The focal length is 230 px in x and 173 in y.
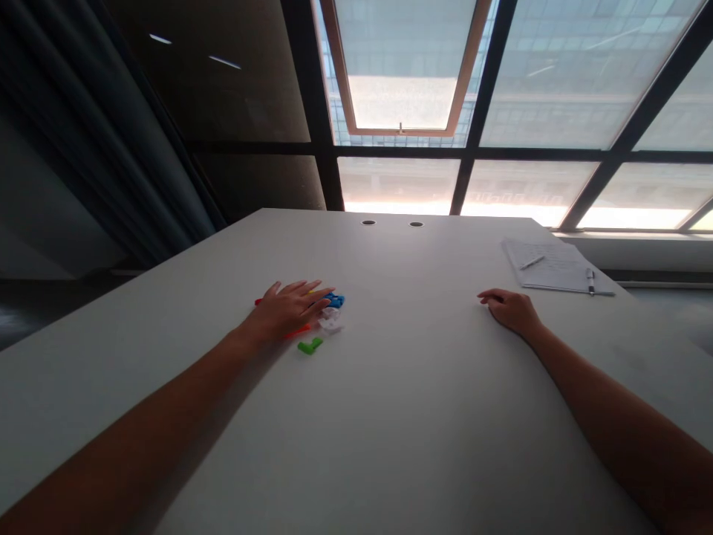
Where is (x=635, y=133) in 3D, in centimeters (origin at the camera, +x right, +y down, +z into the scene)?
(145.2, -93.6, 97.8)

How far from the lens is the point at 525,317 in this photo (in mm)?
376

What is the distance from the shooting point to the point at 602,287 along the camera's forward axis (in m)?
0.477

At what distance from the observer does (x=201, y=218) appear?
5.749 ft

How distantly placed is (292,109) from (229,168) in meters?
0.630

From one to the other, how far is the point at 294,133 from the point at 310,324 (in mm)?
1427

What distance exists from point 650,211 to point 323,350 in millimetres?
2480

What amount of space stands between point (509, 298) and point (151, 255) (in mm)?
2505

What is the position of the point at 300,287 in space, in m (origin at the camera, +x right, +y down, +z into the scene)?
(-0.105, 0.053, 0.480)

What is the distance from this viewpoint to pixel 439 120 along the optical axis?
1454mm

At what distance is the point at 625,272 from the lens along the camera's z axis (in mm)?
1564

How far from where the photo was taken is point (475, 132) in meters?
1.132

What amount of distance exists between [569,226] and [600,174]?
464mm

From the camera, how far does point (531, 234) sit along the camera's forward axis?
0.759 meters

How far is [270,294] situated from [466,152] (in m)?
1.390

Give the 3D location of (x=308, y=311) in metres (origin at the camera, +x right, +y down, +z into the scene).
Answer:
(-0.081, 0.105, 0.436)

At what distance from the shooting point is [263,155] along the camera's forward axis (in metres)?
1.508

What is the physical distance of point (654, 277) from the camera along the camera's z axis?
1515 millimetres
